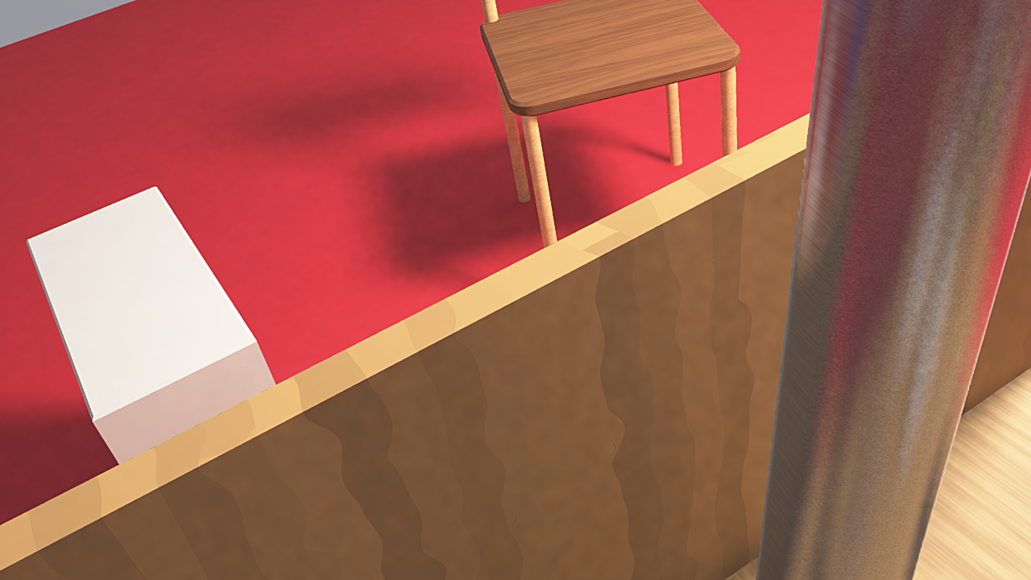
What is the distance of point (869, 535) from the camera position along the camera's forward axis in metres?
0.275

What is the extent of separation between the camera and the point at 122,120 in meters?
3.042

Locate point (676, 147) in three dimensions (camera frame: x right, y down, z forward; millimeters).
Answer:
(383, -341, 2312)

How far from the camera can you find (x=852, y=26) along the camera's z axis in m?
0.194

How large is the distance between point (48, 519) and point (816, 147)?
0.268m

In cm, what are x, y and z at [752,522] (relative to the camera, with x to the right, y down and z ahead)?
(13.6, 13.3, 55.6)

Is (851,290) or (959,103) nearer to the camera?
(959,103)

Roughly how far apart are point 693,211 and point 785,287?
0.088 m

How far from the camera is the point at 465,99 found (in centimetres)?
278.3

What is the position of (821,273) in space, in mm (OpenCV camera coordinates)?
(73, -4, 233)

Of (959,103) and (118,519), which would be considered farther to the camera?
(118,519)

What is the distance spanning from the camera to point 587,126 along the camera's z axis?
2558mm

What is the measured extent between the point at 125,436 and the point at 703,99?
1812 mm

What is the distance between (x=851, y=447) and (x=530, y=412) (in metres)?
0.172

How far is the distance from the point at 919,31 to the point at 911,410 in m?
0.102

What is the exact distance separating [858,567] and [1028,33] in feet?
0.545

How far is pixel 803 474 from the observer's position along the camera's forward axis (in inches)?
10.80

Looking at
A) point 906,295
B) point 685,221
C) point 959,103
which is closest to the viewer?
point 959,103

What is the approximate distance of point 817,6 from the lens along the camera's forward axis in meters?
2.884

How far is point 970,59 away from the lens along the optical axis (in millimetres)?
183

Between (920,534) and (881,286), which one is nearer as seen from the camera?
(881,286)

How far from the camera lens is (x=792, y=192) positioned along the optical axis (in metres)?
0.430

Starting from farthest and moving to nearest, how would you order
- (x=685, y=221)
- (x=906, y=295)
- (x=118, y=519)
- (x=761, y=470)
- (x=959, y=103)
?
(x=761, y=470) > (x=685, y=221) > (x=118, y=519) > (x=906, y=295) > (x=959, y=103)
